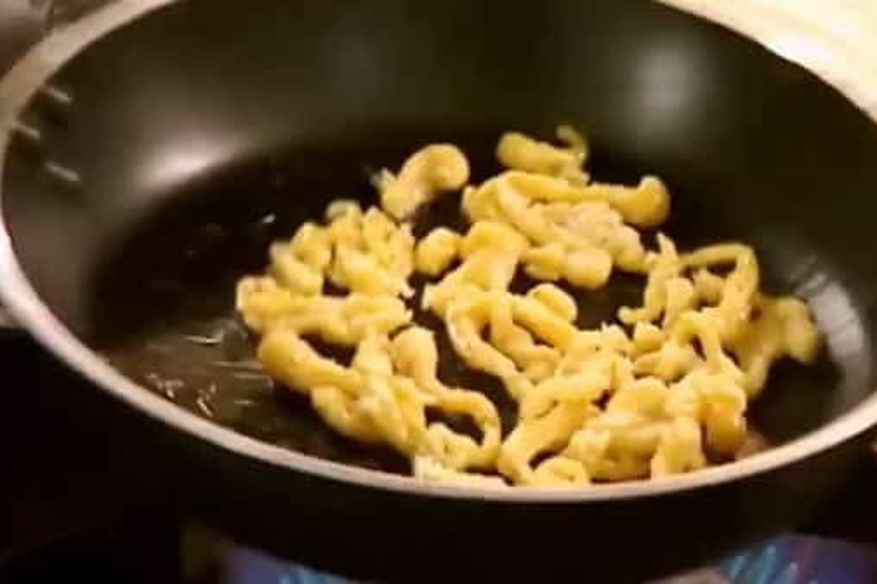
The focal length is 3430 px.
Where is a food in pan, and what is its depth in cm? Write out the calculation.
Location: (523, 325)
Endpoints: (237, 294), (815, 357)
Apparent size = sqrt((815 - 237)^2 + (357 - 294)^2) = 581 px
Actual size: about 15.0 cm
Depth = focal length * actual size / apparent size = 3430 * 15.0 / 581 = 88.6 cm
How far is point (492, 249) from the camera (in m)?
0.909
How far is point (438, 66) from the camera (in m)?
0.948
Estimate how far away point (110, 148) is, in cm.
89.6
